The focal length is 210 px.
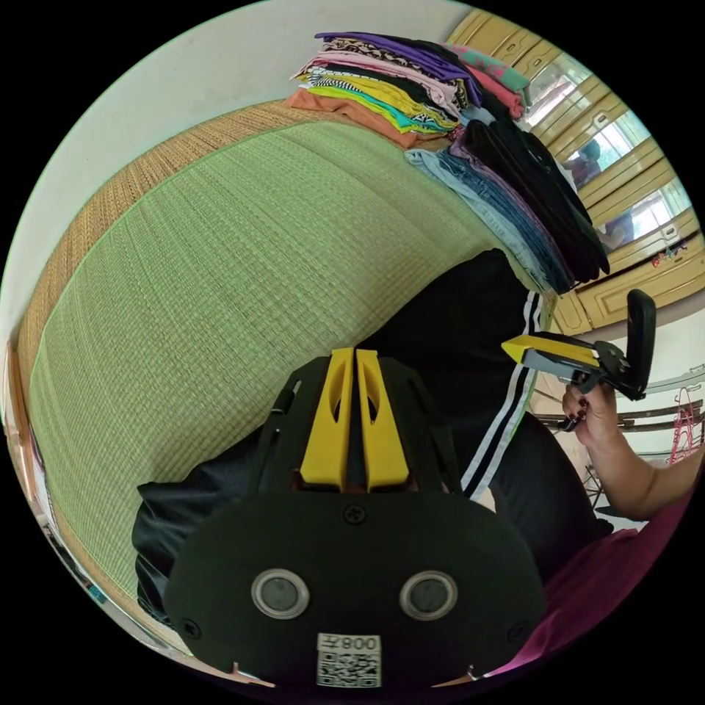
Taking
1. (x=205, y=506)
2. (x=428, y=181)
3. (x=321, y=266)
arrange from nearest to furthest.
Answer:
1. (x=205, y=506)
2. (x=321, y=266)
3. (x=428, y=181)

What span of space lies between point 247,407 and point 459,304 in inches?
18.65

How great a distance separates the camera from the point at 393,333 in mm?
380

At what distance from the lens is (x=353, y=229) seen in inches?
16.07

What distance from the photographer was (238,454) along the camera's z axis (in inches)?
10.54

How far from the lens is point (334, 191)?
415 millimetres

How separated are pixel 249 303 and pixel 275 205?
0.253 metres

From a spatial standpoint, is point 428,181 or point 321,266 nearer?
point 321,266

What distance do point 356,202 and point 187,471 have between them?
68.0cm

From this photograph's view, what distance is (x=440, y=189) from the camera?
0.516 meters

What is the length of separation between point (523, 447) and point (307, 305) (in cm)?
62.2

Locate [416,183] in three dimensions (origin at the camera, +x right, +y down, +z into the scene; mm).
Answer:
(196, -552, 492)

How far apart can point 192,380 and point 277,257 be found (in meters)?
0.277

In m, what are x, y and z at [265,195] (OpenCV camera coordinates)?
(-0.211, -0.390, 0.372)

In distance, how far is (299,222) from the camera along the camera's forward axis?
0.381 metres

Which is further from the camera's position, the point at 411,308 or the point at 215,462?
the point at 411,308

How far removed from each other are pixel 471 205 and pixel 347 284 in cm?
58.6

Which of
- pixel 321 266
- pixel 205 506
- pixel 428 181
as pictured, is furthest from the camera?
pixel 428 181

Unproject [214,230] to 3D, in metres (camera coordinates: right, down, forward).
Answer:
(-0.304, -0.280, 0.334)

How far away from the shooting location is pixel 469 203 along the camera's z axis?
526 mm

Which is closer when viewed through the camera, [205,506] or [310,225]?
[205,506]

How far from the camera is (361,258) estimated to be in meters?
0.401

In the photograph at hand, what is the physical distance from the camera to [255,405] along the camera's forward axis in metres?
0.314
